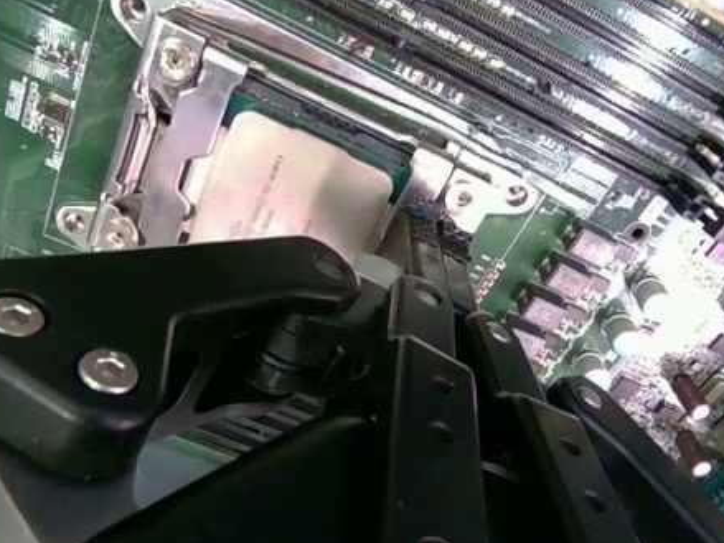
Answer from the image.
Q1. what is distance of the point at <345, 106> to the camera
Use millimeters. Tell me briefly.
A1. About 145 mm from the camera.

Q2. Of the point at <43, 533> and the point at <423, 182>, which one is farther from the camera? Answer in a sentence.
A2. I think the point at <423, 182>.

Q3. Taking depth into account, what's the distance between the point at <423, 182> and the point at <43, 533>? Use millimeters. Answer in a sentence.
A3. It's about 107 mm.

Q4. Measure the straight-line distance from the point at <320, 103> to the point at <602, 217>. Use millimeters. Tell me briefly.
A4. Close to 72 mm.

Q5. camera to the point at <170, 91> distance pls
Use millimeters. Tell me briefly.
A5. 144 mm.

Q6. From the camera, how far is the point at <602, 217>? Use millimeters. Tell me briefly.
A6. Around 158 mm.

